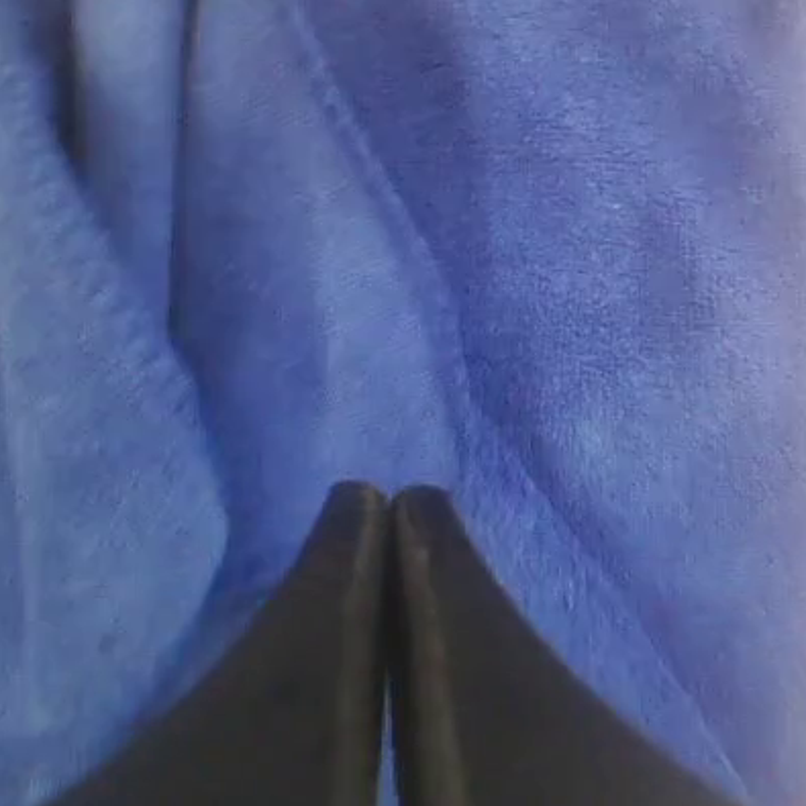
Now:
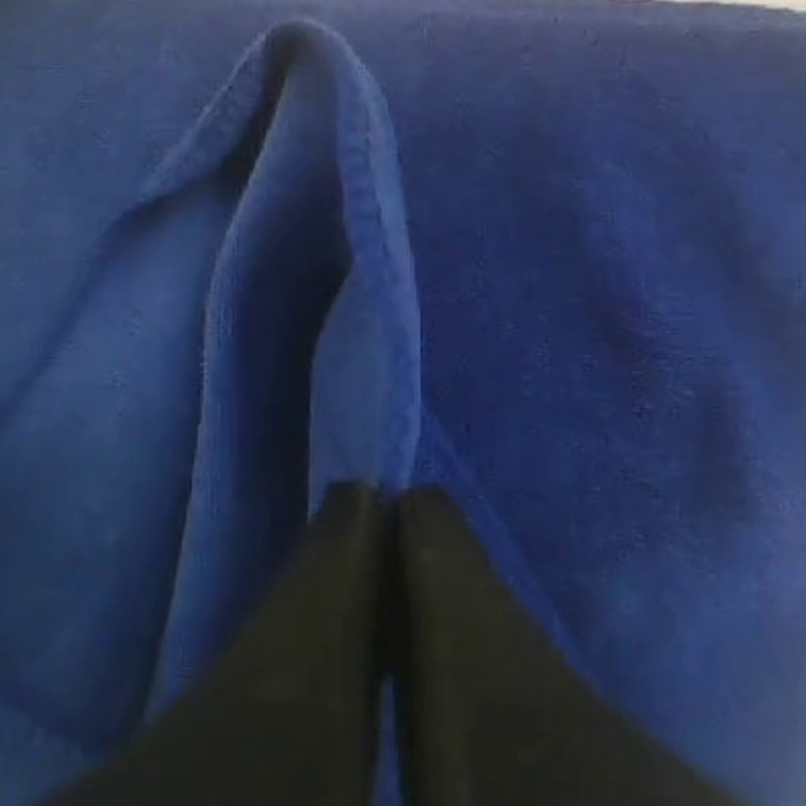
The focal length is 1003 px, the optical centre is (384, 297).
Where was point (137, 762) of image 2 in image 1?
on the gripper
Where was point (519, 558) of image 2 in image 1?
[471, 422]
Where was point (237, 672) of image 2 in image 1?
on the gripper
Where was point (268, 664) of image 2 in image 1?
on the gripper
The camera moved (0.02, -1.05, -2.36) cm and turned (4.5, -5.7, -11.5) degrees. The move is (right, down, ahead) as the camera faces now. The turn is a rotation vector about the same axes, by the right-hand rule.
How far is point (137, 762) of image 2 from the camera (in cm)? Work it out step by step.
In image 1: it moves with the camera, so can't triangulate
Depth by eye ≈ 6.5 cm
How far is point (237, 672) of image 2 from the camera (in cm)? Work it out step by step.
In image 1: it moves with the camera, so can't triangulate
Depth by eye ≈ 7.7 cm
